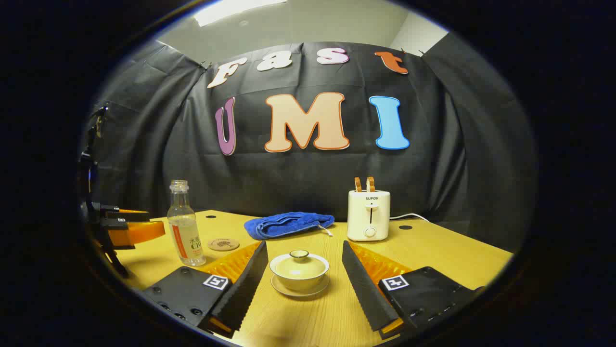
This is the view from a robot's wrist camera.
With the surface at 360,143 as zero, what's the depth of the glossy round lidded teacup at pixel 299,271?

-49cm

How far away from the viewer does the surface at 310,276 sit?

17cm

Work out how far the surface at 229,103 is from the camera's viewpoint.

65cm

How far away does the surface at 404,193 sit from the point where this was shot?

63cm

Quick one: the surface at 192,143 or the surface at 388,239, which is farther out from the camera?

the surface at 192,143

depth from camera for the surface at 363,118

67cm

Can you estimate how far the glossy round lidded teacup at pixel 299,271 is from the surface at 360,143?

64cm

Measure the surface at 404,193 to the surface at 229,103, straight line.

102cm

